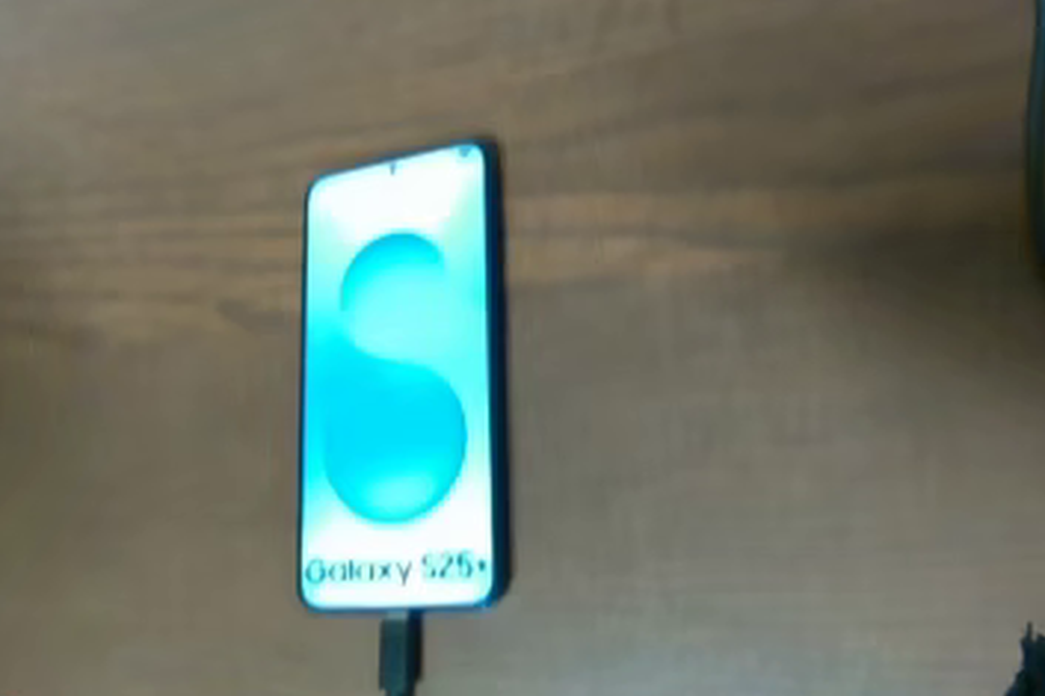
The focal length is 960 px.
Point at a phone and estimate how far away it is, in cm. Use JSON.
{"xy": [401, 279], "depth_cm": 33.3}
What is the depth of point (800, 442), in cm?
28.0
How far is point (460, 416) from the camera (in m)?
0.315
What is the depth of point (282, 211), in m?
0.371
